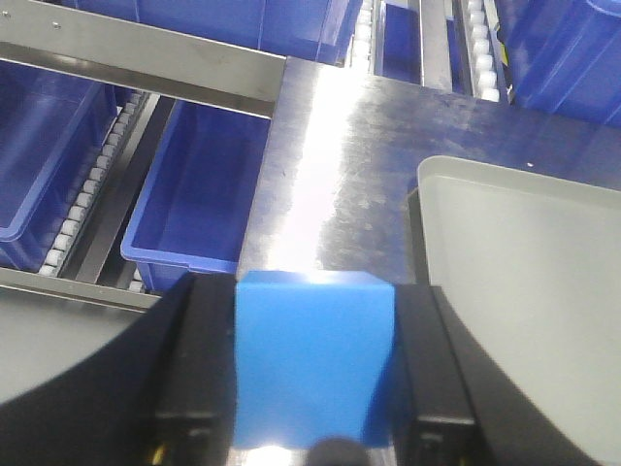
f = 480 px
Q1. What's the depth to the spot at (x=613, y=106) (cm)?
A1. 53.7 cm.

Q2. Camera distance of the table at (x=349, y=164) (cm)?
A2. 41.6 cm.

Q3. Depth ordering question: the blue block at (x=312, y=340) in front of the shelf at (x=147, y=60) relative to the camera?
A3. Yes.

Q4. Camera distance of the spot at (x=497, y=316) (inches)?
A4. 13.5 in.

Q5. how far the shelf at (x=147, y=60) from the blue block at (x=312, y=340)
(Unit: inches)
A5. 21.1 in.

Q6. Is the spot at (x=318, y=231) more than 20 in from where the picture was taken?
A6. No.

